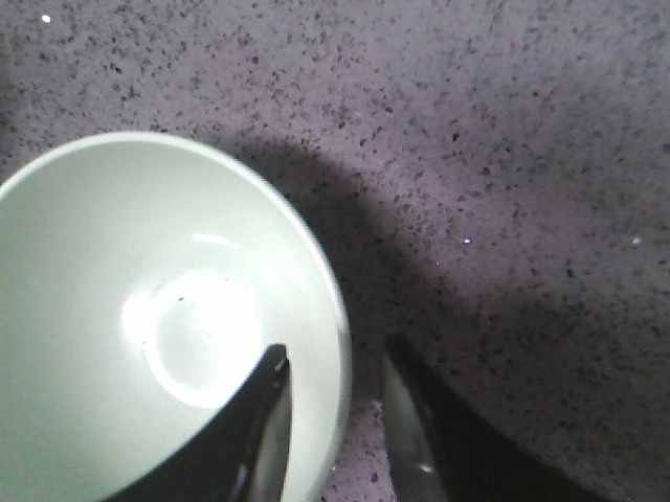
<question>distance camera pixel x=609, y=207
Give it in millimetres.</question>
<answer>172mm</answer>
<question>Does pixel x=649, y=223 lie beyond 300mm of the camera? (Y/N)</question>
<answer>N</answer>
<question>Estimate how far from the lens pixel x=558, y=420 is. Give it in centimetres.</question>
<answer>17.3cm</answer>
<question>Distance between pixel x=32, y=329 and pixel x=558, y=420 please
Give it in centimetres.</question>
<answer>18.1cm</answer>
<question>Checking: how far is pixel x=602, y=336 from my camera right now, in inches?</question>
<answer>6.7in</answer>
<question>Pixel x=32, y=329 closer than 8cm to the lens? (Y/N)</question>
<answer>N</answer>
